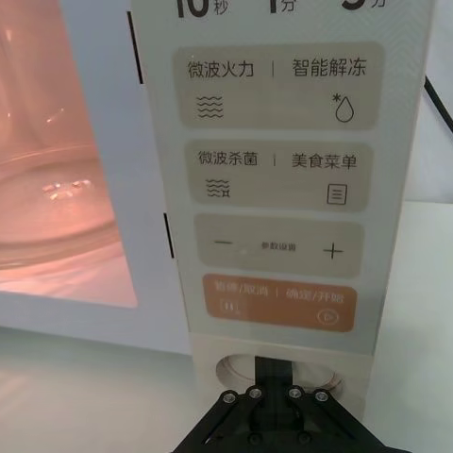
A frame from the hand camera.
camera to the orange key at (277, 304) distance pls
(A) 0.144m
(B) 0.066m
A
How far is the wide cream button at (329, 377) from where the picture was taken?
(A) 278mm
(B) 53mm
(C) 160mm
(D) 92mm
C
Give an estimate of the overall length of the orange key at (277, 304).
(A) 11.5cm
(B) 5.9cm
B
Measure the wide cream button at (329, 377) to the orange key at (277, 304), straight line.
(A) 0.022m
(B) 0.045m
B
